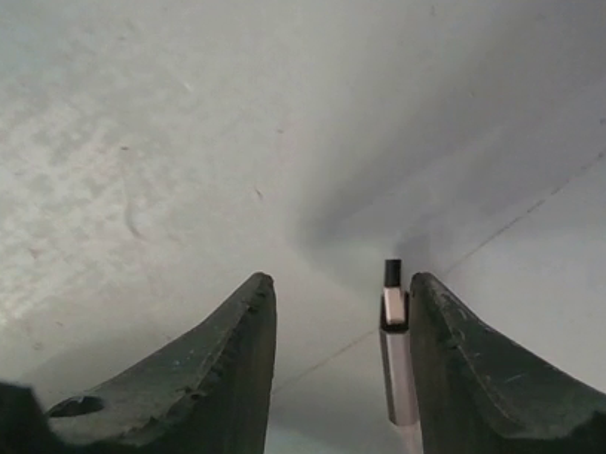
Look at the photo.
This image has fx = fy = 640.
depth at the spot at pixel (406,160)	15 centimetres.
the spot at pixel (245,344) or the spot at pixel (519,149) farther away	The spot at pixel (519,149).
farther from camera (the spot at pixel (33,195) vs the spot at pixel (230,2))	The spot at pixel (33,195).
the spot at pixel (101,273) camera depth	17 centimetres.
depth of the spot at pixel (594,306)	17 centimetres.
